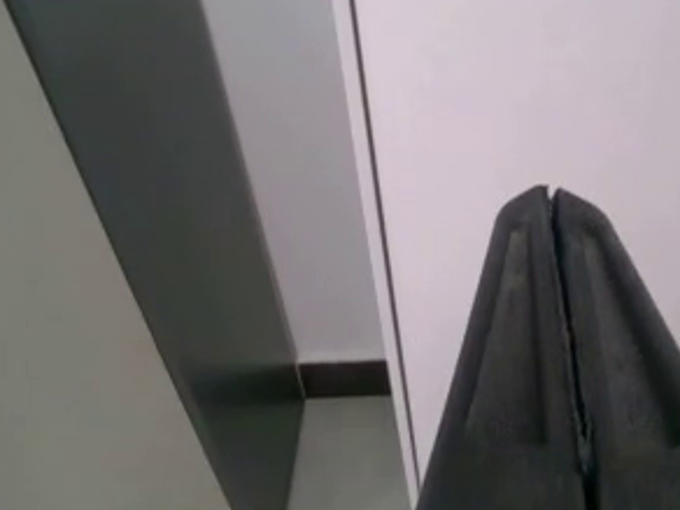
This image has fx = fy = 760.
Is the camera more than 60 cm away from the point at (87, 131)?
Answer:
No.
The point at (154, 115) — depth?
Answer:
About 48.9 cm.
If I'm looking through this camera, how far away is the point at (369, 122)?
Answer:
About 37.9 cm.
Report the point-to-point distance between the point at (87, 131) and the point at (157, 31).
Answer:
About 11.8 cm.
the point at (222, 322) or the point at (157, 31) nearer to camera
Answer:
The point at (157, 31).
